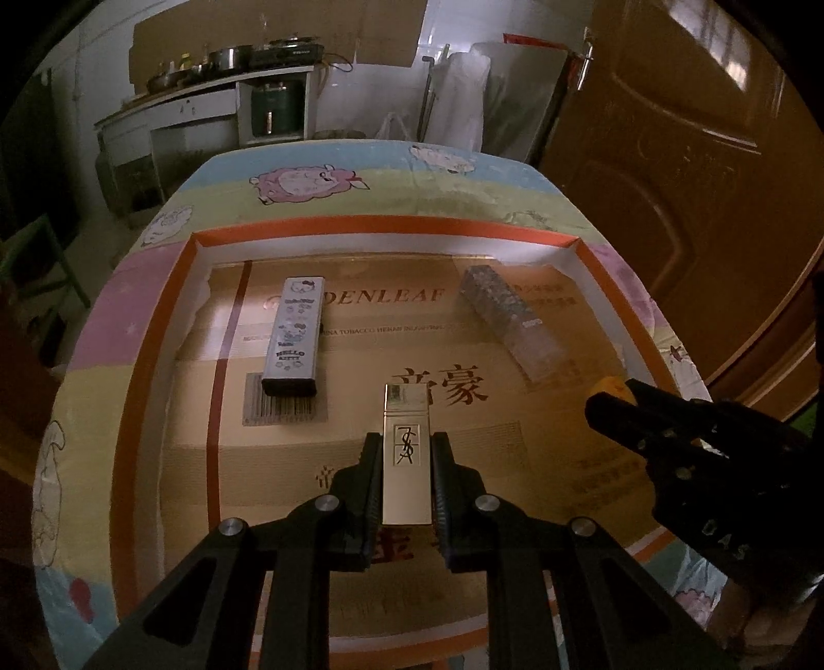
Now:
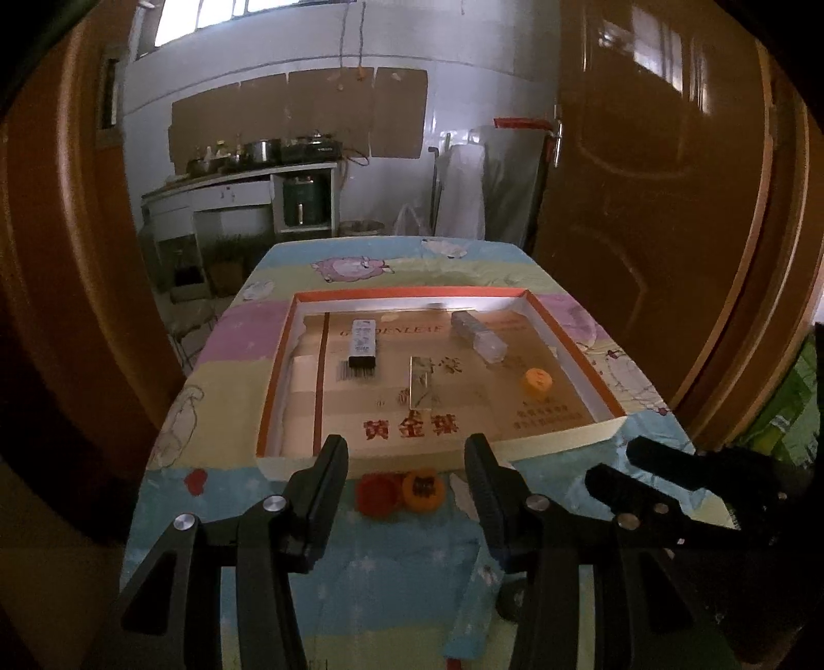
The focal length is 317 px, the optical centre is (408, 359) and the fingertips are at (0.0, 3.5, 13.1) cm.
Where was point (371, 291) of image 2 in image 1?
[326, 222]
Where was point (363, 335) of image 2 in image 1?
[298, 317]
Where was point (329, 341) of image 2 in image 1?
[240, 329]
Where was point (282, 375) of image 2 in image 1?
[155, 404]
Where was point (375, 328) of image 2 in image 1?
[324, 296]
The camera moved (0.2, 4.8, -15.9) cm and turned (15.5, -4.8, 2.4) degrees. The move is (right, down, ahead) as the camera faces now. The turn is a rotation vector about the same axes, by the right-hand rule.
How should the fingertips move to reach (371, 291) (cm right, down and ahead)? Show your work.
In image 1: (326, 222)
Lens distortion: too large to triangulate
Depth ≈ 36.8 cm
Right of the camera ≈ -4.4 cm
Down from the camera ≈ -8.1 cm
Offset = (right, down, depth) − fingertips = (-4.4, -8.1, 36.8) − (0.0, 3.5, 13.1) = (-4.4, -11.6, 23.7) cm
Is that point where the fingertips would close? no
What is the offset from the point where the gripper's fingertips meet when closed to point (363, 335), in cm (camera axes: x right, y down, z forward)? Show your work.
In image 1: (298, 317)
Lens distortion: small
With the camera's turn undone = (298, 317) rotated by (-15.5, 4.8, -2.4) degrees = (327, 407)
Disparity in y = 407 − 335 = 72 px
Pixels from centre = 407 − 359 = 48 px
Depth = (focal length × move down − pixels from centre × move ahead) / disparity = (317 × 4.8 − 48 × (-15.9)) / 72 = (1521.6 − (-763.2)) / 72 = 2284.8 / 72 = 31.7 cm
Right of the camera = (x − centre x) × depth / focal length = (363 − 408) × 31.7 / 317 = -4.5 cm
Down from the camera = (y − centre y) × depth / focal length = (335 − 359) × 31.7 / 317 = -2.4 cm
Offset = (right, down, depth) − fingertips = (-4.5, -2.4, 31.7) − (0.0, 3.5, 13.1) = (-4.5, -5.9, 18.6) cm
Is that point where the fingertips would close? no
